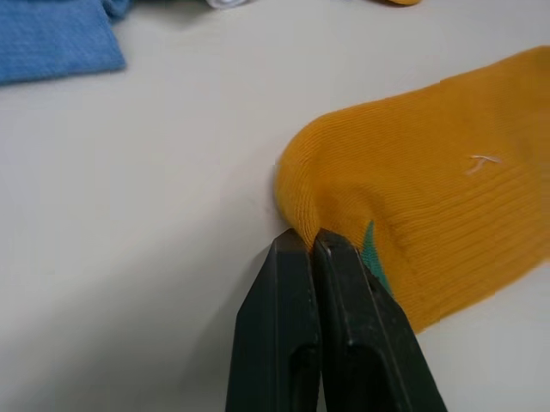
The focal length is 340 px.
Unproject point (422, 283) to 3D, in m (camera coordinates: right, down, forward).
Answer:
(0.044, 0.023, 0.099)

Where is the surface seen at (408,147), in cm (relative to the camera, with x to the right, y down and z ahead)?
(5.0, -2.1, 12.5)

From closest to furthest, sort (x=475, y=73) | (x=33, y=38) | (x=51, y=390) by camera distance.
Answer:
(x=51, y=390), (x=33, y=38), (x=475, y=73)

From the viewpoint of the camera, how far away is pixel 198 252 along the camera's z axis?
9.4cm

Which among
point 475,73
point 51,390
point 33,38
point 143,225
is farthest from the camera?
point 475,73

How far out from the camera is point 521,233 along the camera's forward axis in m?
0.114

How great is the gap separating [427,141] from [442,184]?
0.065ft

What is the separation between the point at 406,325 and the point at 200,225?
60 mm

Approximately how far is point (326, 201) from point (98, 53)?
10.0 centimetres

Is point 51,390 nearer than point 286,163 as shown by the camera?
Yes

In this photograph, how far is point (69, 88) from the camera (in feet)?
0.391

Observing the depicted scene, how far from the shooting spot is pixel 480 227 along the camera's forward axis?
4.43 inches

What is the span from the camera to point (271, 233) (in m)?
0.098

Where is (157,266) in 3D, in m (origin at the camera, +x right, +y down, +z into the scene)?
(-0.031, 0.016, 0.090)

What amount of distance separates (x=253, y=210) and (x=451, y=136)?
8.7 cm

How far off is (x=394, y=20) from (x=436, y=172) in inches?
4.77

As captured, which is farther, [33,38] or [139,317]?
[33,38]

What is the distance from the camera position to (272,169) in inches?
4.31

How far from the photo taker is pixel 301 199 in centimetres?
9.7

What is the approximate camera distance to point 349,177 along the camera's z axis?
110 millimetres

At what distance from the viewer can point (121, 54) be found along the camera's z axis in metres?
0.128

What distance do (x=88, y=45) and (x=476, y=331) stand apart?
0.524 feet

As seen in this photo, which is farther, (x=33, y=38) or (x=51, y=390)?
(x=33, y=38)
